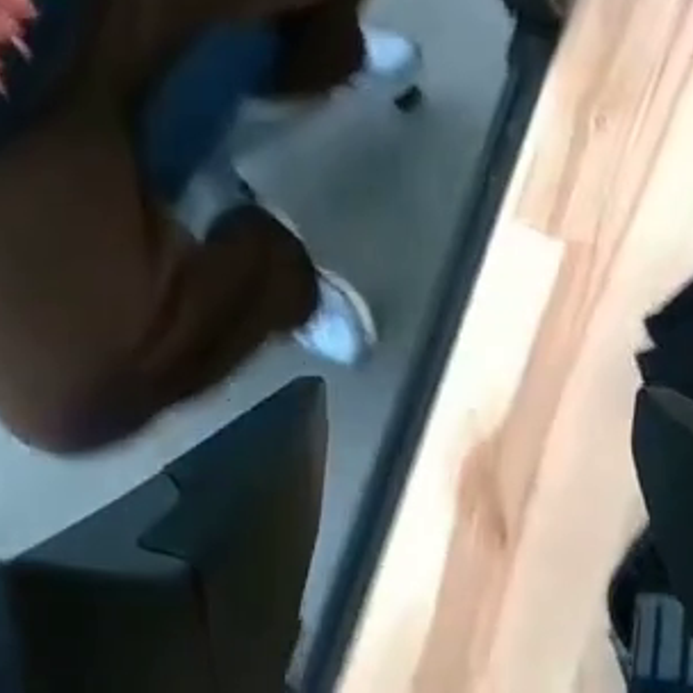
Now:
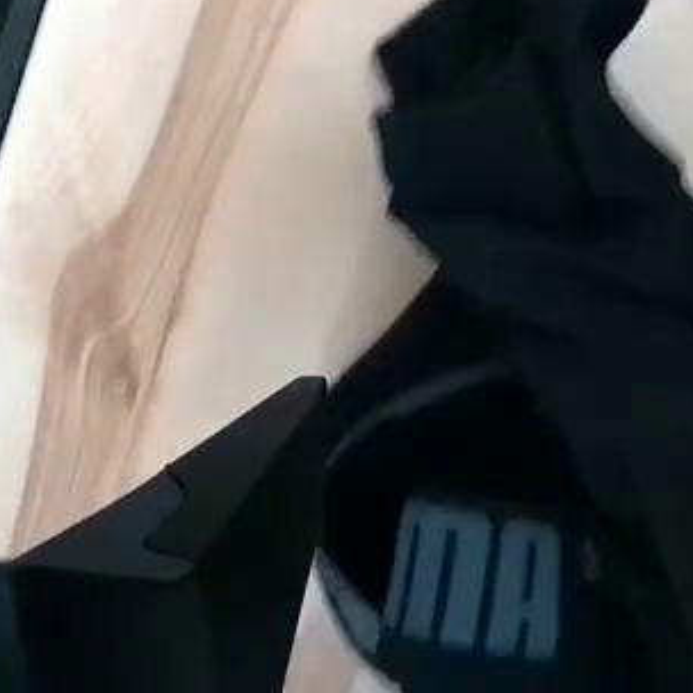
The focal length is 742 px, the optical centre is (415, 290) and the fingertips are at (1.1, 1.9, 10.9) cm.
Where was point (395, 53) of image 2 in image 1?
[656, 319]
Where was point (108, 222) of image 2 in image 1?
[492, 433]
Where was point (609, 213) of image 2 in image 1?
out of view
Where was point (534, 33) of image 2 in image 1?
out of view
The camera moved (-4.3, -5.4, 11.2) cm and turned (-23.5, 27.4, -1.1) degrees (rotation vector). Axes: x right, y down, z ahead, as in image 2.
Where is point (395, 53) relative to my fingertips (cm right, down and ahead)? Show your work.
Same point in image 1: (656, 319)
Lens distortion: small
Corrected for the turn = (656, 319) rotated by (23.5, -27.4, 1.1) degrees = (293, 1)
Parallax in x = 293 - 395 = -102 px
Pixels from centre = 293 - 415 = -122 px
Depth = (focal length * move right - pixels from centre * move ahead) / parallax = (742 * (-4.3) - (-122) * 11.2) / (-102) = (-3190.6 - (-1366.4)) / (-102) = -1824.2 / (-102) = 17.9 cm
Right of the camera = (x - centre x) * depth / focal length = (395 - 415) * 17.9 / 742 = -0.5 cm
Down from the camera = (y - centre y) * depth / focal length = (53 - 290) * 17.9 / 742 = -5.7 cm
From the fingertips = (right, down, depth) - fingertips = (-0.5, -5.7, 17.9) - (1.1, 1.9, 10.9) = (-1.6, -7.6, 7.0) cm
Between the fingers? no
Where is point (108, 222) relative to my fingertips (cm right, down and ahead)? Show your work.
Same point in image 1: (492, 433)
Lens distortion: small
Corrected for the turn = (492, 433) rotated by (23.5, -27.4, 1.1) degrees = (117, 115)
Parallax in y = 115 - 222 = -107 px
Pixels from centre = 115 - 290 = -175 px
Depth = (focal length * move down - pixels from centre * move ahead) / parallax = (742 * (-5.4) - (-175) * 11.2) / (-107) = (-4006.8 - (-1960)) / (-107) = -2046.8 / (-107) = 19.1 cm
Right of the camera = (x - centre x) * depth / focal length = (108 - 415) * 19.1 / 742 = -7.9 cm
Down from the camera = (y - centre y) * depth / focal length = (222 - 290) * 19.1 / 742 = -1.8 cm
From the fingertips = (right, down, depth) - fingertips = (-7.9, -1.8, 19.1) - (1.1, 1.9, 10.9) = (-9.0, -3.7, 8.2) cm
Between the fingers? no
